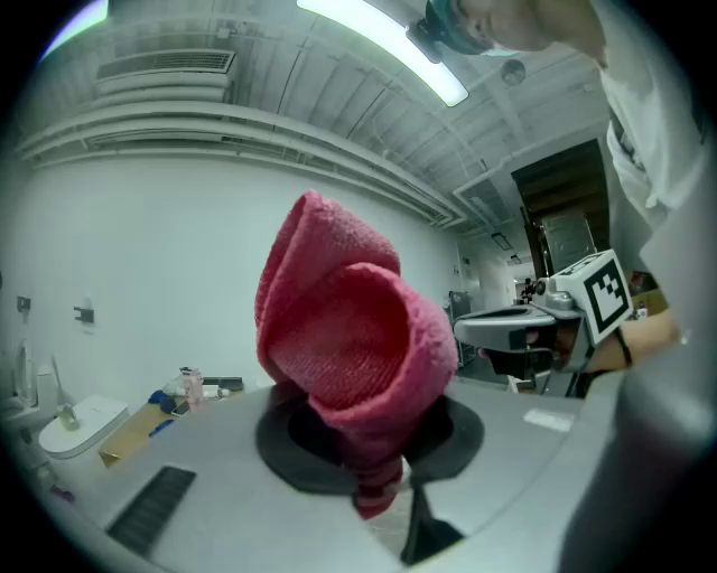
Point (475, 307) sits 119.8 in from the camera.
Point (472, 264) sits 127.6 in from the camera.
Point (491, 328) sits 5.5 in from the camera.
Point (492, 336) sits 5.4 in from the camera.
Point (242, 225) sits 46.3 in from the camera.
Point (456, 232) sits 121.3 in from the camera.
